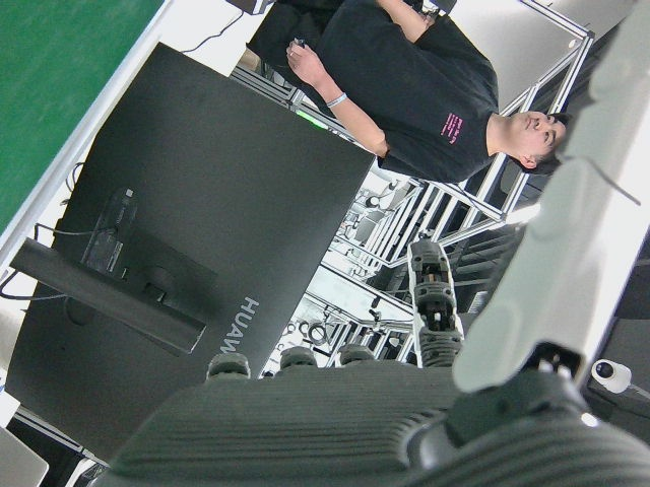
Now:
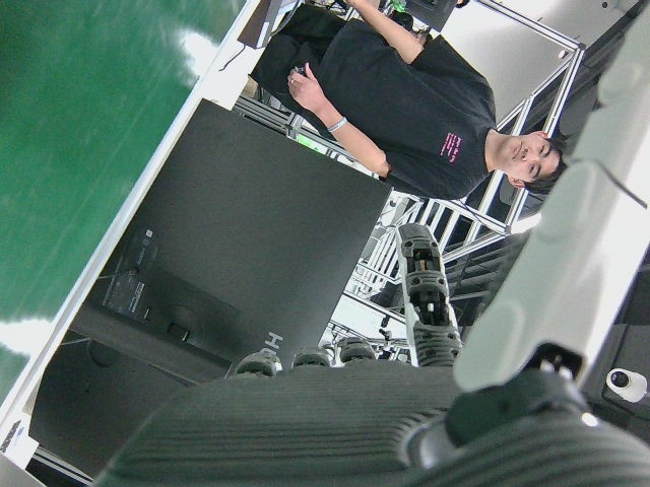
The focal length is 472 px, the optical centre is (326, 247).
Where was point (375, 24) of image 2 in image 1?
[381, 0]
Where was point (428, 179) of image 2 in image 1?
[427, 160]
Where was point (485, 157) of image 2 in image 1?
[487, 141]
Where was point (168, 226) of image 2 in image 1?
[147, 186]
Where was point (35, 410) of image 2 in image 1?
[11, 365]
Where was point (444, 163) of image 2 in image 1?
[444, 145]
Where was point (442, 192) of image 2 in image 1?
[441, 174]
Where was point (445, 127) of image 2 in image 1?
[447, 107]
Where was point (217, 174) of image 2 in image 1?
[199, 135]
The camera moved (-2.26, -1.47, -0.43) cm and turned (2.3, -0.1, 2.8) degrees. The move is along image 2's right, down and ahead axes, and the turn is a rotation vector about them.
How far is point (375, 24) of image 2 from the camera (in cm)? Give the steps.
In image 1: (381, 0)
Lens distortion: small
With the camera's turn undone = (381, 0) rotated by (-2.3, 0.1, -2.8) degrees = (369, 21)
Disparity in x = 369 − 375 = -6 px, too small to triangulate
Depth by eye ≈ 160.4 cm
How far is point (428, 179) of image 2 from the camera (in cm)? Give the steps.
In image 1: (427, 160)
Lens distortion: small
With the camera's turn undone = (427, 160) rotated by (-2.3, 0.1, -2.8) degrees = (423, 175)
Disparity in x = 423 − 428 = -5 px, too small to triangulate
Depth by eye ≈ 163.4 cm
